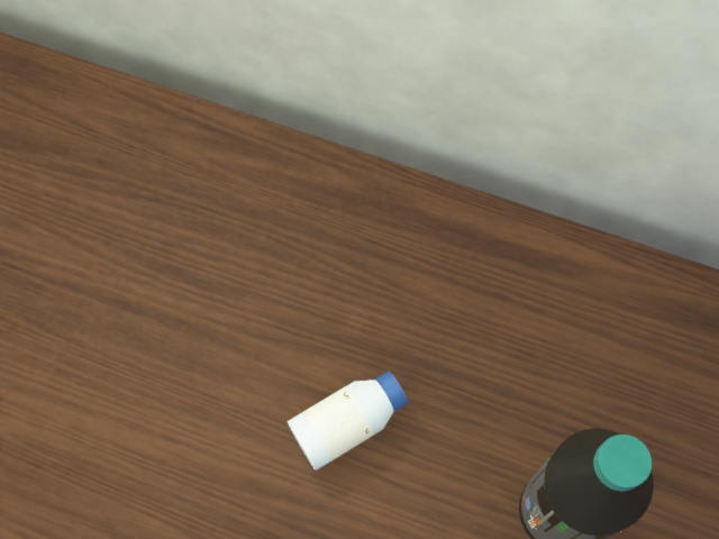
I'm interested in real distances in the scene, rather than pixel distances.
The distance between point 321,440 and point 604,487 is 234 millimetres.
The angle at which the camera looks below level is 68 deg.
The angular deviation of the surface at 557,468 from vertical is 25 deg.
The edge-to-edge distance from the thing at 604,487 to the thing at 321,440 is 109 millimetres.
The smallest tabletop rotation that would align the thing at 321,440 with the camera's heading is 62 deg.
